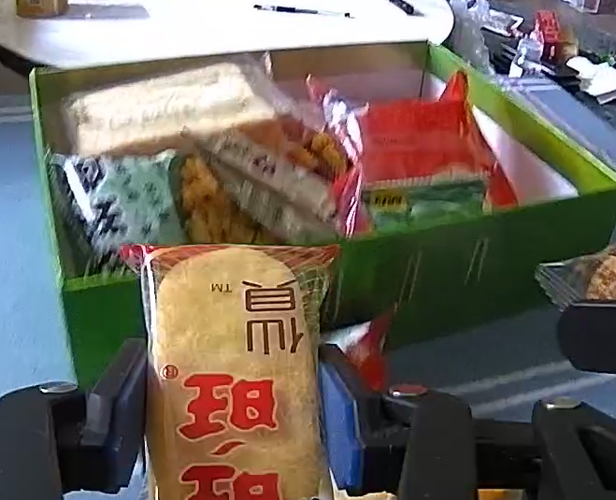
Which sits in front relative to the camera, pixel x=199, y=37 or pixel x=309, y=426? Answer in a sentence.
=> Of pixel x=199, y=37 and pixel x=309, y=426, the camera is closer to pixel x=309, y=426.
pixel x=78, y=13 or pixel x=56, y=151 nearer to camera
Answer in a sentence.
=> In this photo, of pixel x=78, y=13 and pixel x=56, y=151, the one closer to the camera is pixel x=56, y=151.
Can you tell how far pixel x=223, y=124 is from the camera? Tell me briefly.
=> Pixel x=223, y=124 has a depth from the camera of 0.351 m.
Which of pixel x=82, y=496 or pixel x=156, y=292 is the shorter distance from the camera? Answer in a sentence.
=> Comparing pixel x=82, y=496 with pixel x=156, y=292, the nearer to the camera is pixel x=156, y=292.
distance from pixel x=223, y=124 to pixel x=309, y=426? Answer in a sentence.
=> A straight line from pixel x=223, y=124 to pixel x=309, y=426 would be 0.244 m long.
